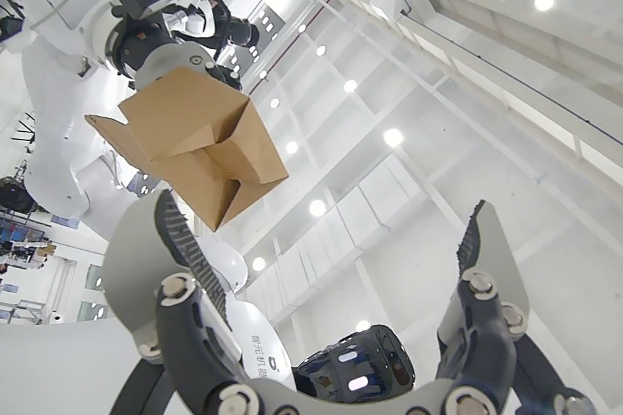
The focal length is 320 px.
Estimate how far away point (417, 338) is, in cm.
428.3
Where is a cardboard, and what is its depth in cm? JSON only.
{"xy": [192, 131], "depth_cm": 21.2}
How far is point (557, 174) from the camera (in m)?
3.754
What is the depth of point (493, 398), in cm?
6.5
